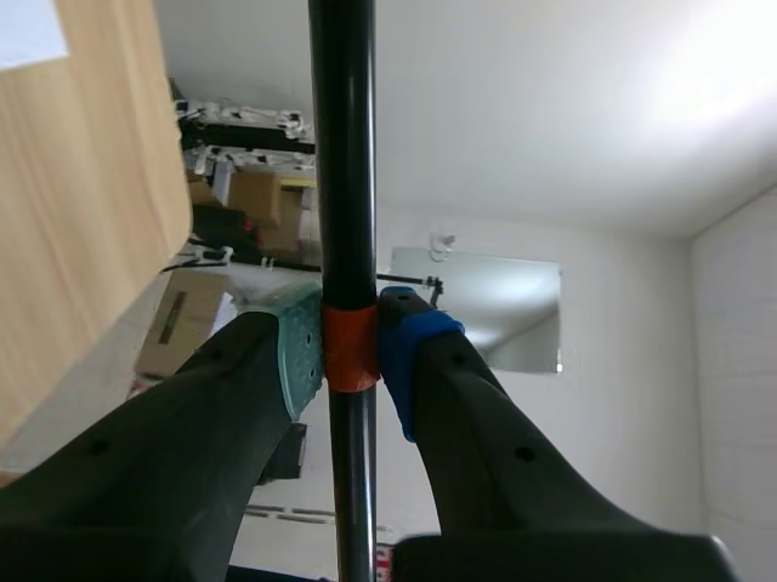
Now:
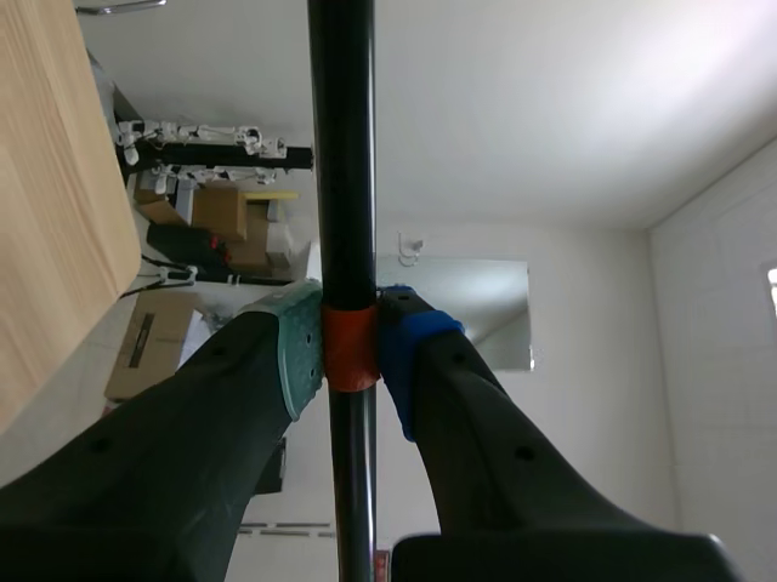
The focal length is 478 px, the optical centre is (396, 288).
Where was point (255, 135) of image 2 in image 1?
[296, 119]
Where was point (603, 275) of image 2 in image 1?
[639, 282]
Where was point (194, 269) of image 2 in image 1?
[229, 250]
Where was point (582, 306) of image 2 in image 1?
[614, 312]
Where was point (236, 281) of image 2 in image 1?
[269, 264]
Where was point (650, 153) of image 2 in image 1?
[699, 157]
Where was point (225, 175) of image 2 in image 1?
[263, 159]
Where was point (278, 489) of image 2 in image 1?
[296, 475]
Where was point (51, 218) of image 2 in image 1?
[110, 173]
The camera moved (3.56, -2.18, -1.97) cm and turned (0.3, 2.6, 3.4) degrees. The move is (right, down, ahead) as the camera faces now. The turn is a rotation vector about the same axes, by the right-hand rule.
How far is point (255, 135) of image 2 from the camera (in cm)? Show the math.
Same point in image 1: (296, 119)
Lens distortion: small
With the camera's turn undone = (296, 119) rotated by (-0.3, -2.6, -3.4) degrees = (263, 127)
Parallax in x = 263 - 255 = 8 px, too small to triangulate
Depth by eye ≈ 165.9 cm
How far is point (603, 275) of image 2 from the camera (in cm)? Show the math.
Same point in image 1: (639, 282)
Lens distortion: small
With the camera's turn undone = (639, 282) rotated by (-0.3, -2.6, -3.4) degrees = (612, 271)
Parallax in x = 612 - 603 = 9 px, too small to triangulate
Depth by eye ≈ 253.9 cm
